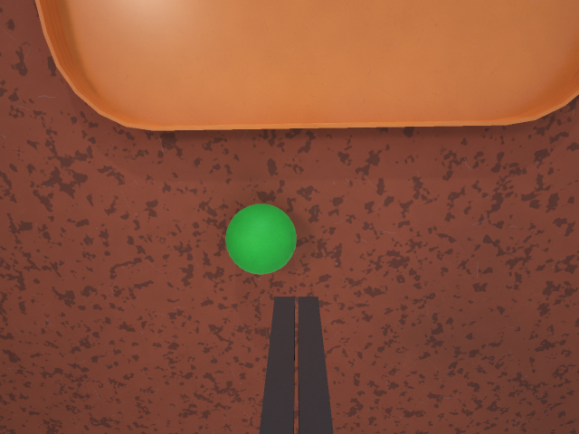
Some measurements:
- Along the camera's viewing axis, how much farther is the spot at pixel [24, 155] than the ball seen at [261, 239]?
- About 2.9 cm.
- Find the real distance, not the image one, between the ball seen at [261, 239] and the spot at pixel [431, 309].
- 14.7 cm or so.
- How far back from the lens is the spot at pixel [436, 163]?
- Approximately 19.0 cm.
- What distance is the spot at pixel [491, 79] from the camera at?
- About 17.1 cm from the camera.
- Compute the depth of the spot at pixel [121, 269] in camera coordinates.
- I'd say 22.2 cm.
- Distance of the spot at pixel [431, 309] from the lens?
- Somewhere near 22.7 cm.
